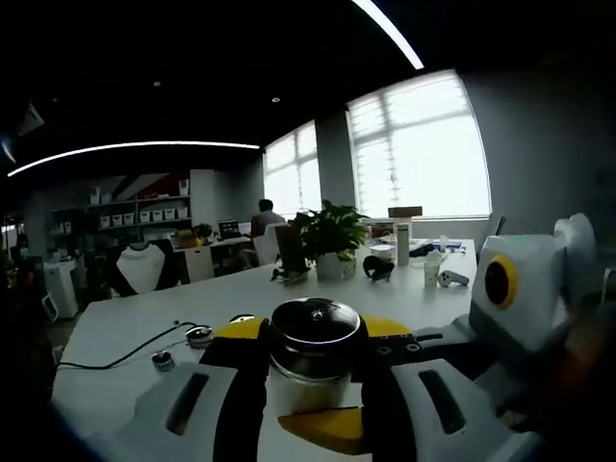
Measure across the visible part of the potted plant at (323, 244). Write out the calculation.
True span ~ 30.5 cm
Endpoints: (316, 268), (336, 206)
Apparent span = sqrt((336 - 316)**2 + (268 - 206)**2) = 65 px
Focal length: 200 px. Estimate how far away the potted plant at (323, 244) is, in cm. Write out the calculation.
Depth = focal length * true span / apparent span = 200 * 30.5 / 65 = 93.8 cm
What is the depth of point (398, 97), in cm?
199.4
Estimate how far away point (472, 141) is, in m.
1.495
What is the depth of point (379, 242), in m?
1.645
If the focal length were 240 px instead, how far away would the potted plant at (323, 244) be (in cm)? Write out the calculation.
Depth = focal length * true span / apparent span = 240 * 30.5 / 65 = 112.6 cm
